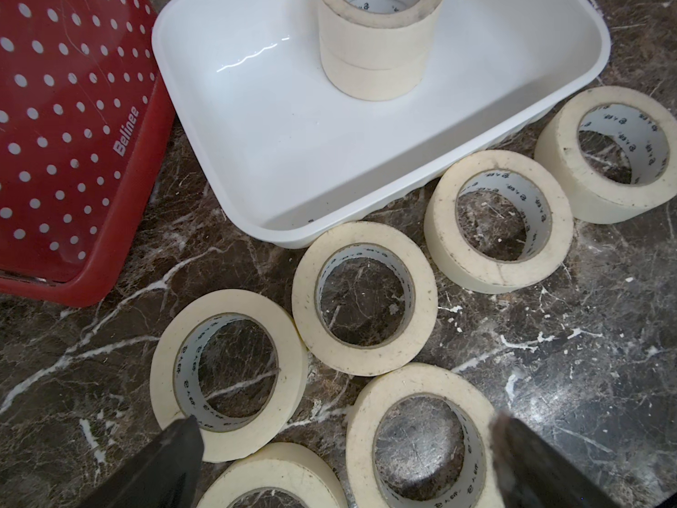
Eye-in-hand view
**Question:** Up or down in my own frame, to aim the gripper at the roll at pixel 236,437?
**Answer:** down

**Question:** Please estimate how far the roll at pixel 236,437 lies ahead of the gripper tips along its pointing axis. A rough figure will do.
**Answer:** 0.08 meters

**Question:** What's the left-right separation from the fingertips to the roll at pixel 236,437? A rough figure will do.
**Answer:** left 0.08 meters

